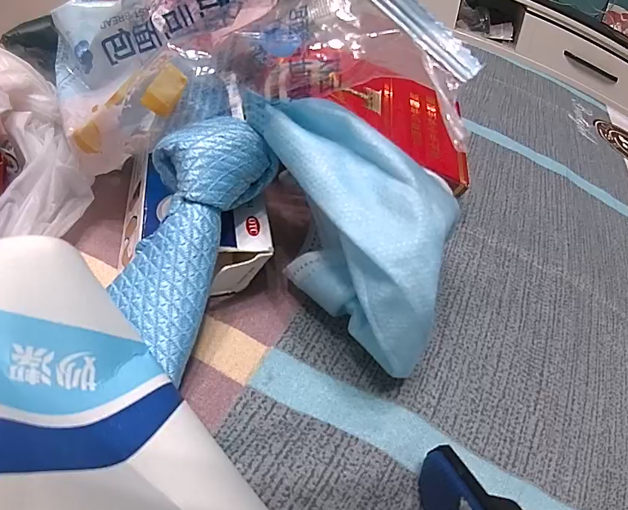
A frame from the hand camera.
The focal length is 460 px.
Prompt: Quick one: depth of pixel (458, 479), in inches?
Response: 3.6 inches

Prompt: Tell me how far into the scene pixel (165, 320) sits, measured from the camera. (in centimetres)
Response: 11.3 centimetres

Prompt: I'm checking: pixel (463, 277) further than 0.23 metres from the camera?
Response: no

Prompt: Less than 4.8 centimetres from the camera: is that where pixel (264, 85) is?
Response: no

